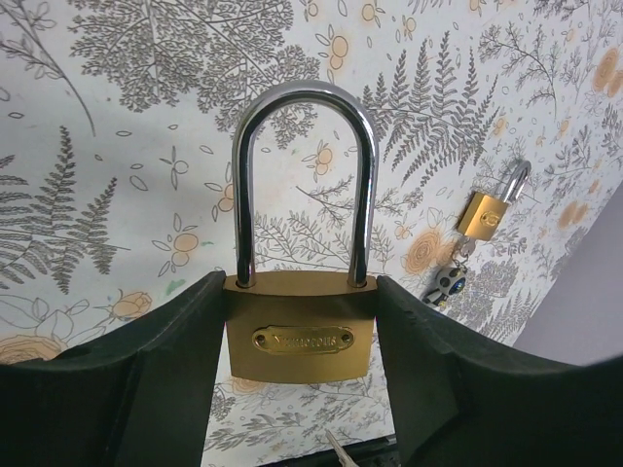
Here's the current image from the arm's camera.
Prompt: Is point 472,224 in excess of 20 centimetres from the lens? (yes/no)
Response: Yes.

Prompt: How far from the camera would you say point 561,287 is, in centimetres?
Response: ~59.3 centimetres.

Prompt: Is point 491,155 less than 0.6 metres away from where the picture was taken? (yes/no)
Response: Yes.

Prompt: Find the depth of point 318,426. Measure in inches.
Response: ~14.6 inches.

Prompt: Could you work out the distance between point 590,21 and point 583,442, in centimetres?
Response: ~40.7 centimetres.

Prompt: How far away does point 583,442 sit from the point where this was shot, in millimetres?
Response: ~40 millimetres.

